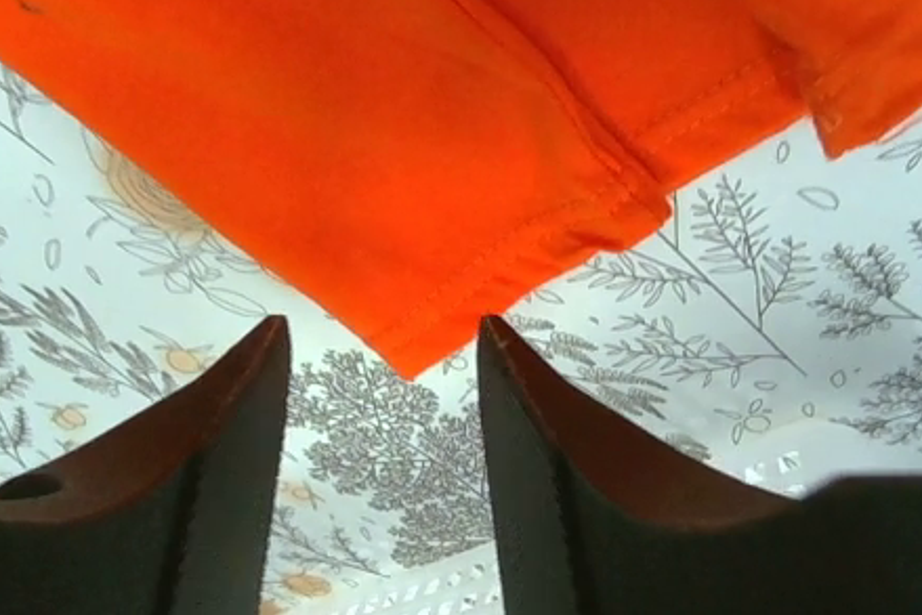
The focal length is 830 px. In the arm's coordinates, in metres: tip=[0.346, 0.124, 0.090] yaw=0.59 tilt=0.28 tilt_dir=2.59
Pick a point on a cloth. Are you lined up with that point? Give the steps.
Cloth: at (442, 32)
Spot straight below the gripper: (420, 130)
Offset right in the picture: about 0.005 m
Offset up in the picture: about 0.027 m
Picture right, in the arm's axes = (cos(yaw), sin(yaw)) = (cos(0.59), sin(0.59)) = (0.831, 0.556)
Picture up, in the arm's axes = (-sin(yaw), cos(yaw)) = (-0.556, 0.831)
Move = offset right * picture right + offset up * picture up = 0.005 * (0.831, 0.556) + 0.027 * (-0.556, 0.831) = (-0.011, 0.025) m
Goal = tip + move = (0.346, 0.124) + (-0.011, 0.025) = (0.335, 0.149) m
Length of the move = sqrt((-0.011)^2 + 0.025^2) = 0.027 m
Lined up (within 0.02 m)? 0.027 >= 0.02, so no
